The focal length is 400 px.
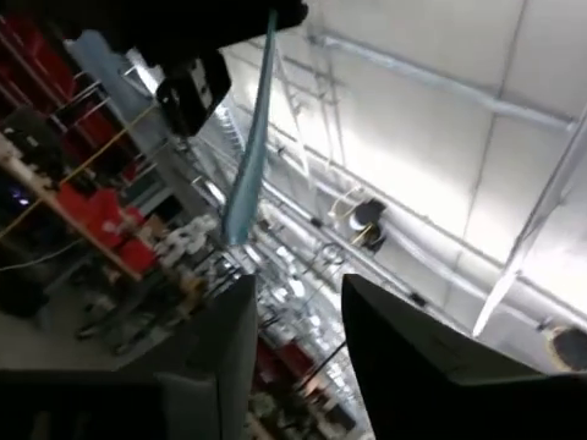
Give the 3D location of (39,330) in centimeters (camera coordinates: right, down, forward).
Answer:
(-185.4, 80.9, 270.9)

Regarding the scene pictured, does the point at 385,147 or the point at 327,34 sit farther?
the point at 385,147

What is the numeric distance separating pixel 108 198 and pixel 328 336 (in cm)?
322.2

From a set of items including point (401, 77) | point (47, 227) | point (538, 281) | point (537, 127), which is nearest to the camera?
point (537, 127)

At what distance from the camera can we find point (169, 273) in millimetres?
3492

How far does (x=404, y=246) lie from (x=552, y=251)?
1.469 meters

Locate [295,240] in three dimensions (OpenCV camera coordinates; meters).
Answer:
(0.010, 0.257, 5.045)

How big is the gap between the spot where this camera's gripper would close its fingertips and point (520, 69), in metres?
2.014

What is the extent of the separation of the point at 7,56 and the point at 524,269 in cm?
455.7

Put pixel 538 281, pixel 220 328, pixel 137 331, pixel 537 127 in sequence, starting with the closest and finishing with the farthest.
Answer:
pixel 220 328 → pixel 537 127 → pixel 538 281 → pixel 137 331

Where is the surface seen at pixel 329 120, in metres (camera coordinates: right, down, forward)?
(0.280, -0.798, 3.202)

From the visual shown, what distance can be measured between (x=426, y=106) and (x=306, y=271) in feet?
9.609

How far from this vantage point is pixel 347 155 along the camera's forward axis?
11.264 feet

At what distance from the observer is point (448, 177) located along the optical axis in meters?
2.673

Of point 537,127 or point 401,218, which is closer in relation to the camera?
point 537,127

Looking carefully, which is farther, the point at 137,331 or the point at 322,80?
the point at 137,331

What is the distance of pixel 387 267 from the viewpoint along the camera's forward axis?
13.143ft

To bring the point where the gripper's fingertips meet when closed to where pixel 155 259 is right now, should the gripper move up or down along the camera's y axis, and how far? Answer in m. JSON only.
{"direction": "down", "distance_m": 0.318}

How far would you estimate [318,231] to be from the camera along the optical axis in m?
4.515

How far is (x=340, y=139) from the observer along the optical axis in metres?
3.320

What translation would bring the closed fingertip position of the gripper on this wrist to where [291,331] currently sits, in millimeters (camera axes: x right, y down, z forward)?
(-36, 1386, 4853)

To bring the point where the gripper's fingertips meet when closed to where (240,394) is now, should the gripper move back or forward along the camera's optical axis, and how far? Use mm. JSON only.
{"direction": "back", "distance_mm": 35}

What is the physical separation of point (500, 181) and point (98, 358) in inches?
129.69

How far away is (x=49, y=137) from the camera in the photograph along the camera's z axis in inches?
98.04

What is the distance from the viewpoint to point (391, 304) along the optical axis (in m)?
0.084

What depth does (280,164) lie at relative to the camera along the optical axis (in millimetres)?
4549

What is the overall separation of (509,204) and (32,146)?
2906 millimetres
